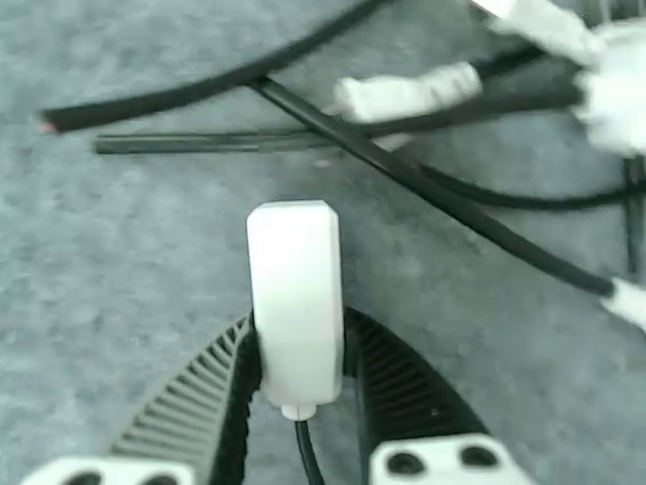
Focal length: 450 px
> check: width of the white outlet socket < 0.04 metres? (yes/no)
yes
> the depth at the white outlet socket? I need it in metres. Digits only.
0.108
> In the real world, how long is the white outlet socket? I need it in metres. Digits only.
0.057
